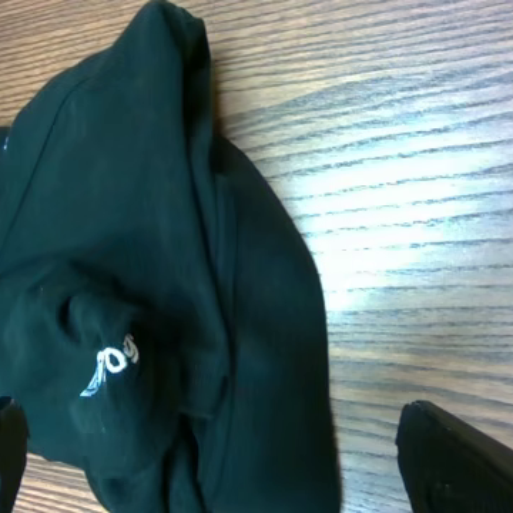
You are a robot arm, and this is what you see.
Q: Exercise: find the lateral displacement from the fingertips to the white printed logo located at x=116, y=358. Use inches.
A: left: 1.3 in
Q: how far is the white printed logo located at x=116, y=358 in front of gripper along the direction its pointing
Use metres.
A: 0.062 m
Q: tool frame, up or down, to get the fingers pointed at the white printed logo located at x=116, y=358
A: down
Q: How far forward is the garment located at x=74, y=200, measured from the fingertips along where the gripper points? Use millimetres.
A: 128 mm
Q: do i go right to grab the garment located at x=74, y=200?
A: no
